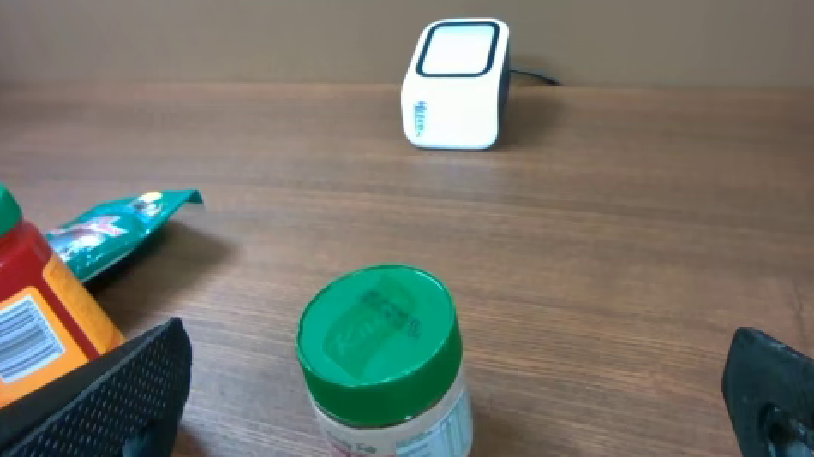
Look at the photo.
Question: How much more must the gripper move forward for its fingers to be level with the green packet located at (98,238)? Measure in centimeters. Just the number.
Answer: 23.9

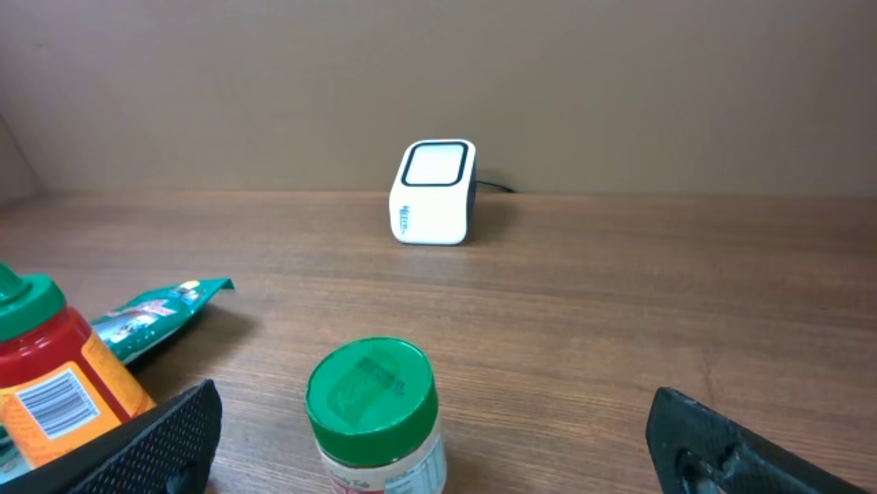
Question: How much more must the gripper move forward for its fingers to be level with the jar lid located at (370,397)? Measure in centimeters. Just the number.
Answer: 9.3

